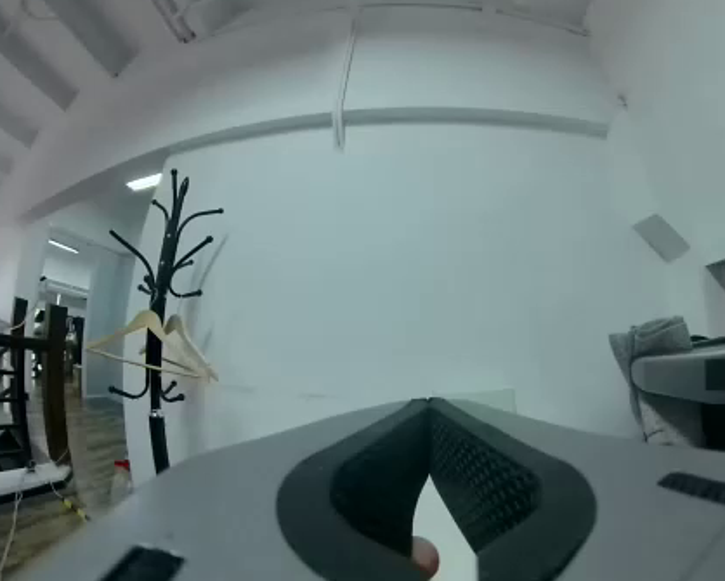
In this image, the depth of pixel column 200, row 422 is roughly 959 mm.
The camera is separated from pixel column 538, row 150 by 830 mm.
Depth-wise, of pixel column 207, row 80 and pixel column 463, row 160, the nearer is pixel column 463, row 160.
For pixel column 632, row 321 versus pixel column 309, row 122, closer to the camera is pixel column 632, row 321.
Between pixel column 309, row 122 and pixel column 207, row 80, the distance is 944 mm.
